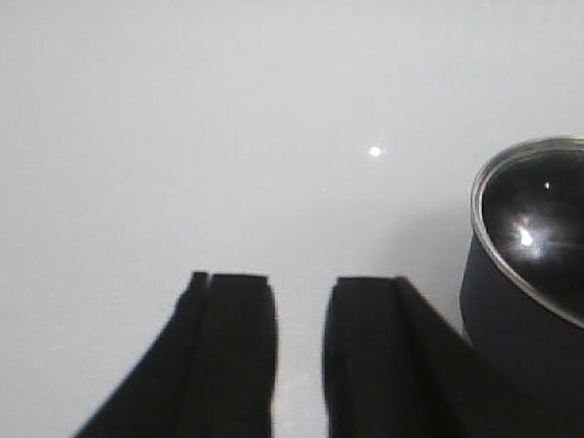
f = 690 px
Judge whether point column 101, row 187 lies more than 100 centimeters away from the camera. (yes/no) no
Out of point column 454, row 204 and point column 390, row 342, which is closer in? point column 390, row 342
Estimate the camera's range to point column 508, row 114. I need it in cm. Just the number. 62.6
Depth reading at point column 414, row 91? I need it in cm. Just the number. 65.3
